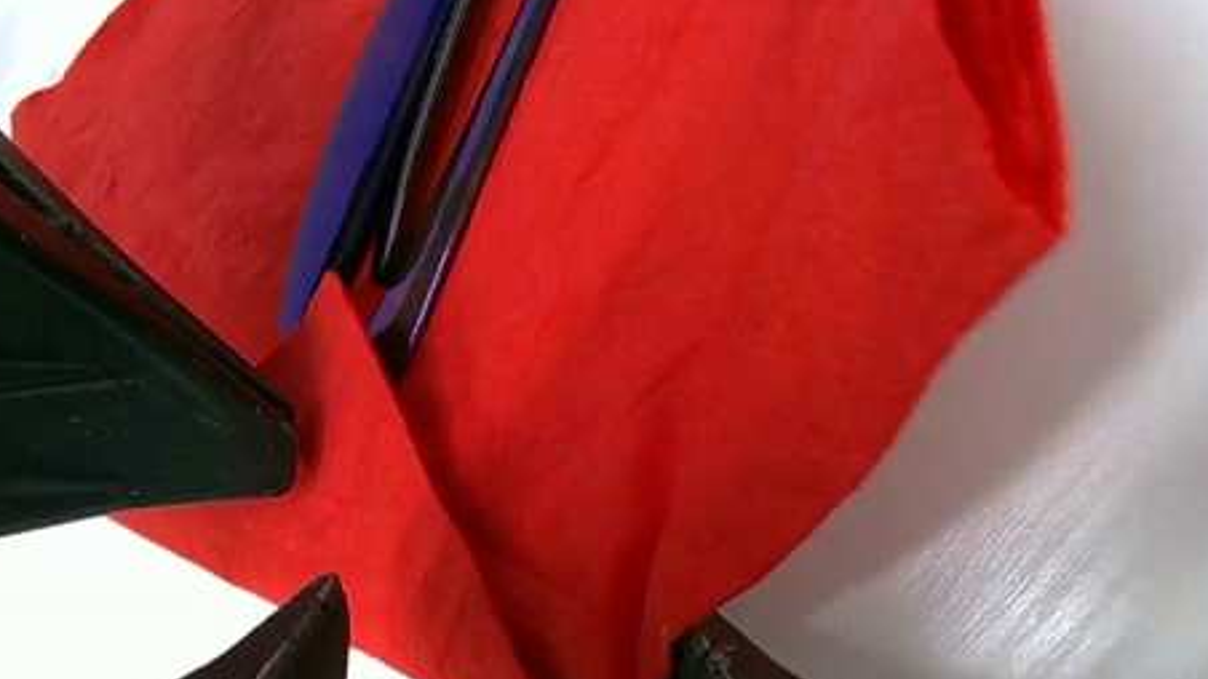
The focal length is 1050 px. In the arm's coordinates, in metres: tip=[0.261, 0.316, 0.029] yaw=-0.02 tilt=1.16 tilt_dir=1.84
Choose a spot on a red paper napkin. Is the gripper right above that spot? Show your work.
Red paper napkin: at (784, 159)
Where the gripper would land: (526, 615)
Offset right in the picture ≈ 0.043 m
Offset up in the picture ≈ 0.060 m
Picture right, in the arm's axes = (cos(yaw), sin(yaw)) = (cos(-0.02), sin(-0.02)) = (1.000, -0.020)
Picture up, in the arm's axes = (-sin(yaw), cos(yaw)) = (0.020, 1.000)
Move = offset right * picture right + offset up * picture up = 0.043 * (1.000, -0.020) + 0.060 * (0.020, 1.000) = (0.044, 0.059) m
New position = tip + move = (0.261, 0.316) + (0.044, 0.059) = (0.305, 0.375) m
Distance to move = sqrt(0.044^2 + 0.059^2) = 0.074 m
Lined up (within 0.02 m)? 0.074 >= 0.02, so no
